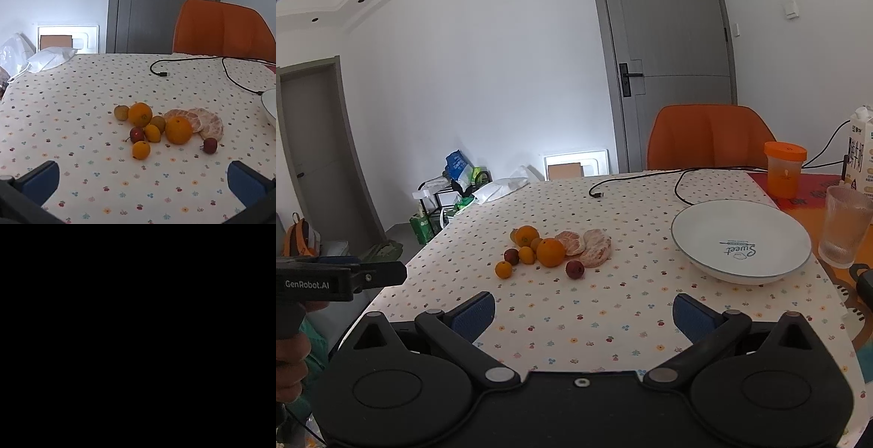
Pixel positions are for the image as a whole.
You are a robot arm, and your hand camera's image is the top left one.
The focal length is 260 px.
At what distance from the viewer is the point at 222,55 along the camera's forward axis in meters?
1.005

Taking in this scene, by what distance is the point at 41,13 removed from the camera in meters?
1.702

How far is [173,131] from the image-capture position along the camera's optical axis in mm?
377

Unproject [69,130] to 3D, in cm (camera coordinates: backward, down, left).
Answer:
(-39.4, 2.9, 10.8)

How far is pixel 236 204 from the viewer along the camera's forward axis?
0.290 meters

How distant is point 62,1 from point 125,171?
170.5cm

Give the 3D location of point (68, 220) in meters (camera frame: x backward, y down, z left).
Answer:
(-0.255, 0.119, 0.076)

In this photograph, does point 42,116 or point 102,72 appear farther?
point 102,72

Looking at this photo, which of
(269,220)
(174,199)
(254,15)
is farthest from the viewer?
(254,15)

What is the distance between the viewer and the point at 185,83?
58.7 centimetres

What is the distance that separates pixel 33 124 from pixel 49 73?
0.682 feet

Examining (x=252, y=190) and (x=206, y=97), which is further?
(x=206, y=97)

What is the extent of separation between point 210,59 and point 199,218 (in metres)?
0.587

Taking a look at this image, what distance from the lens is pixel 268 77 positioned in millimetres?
681

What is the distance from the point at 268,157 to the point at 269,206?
348mm

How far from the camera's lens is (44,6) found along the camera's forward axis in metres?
1.678

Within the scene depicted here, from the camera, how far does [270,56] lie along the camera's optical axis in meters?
0.948
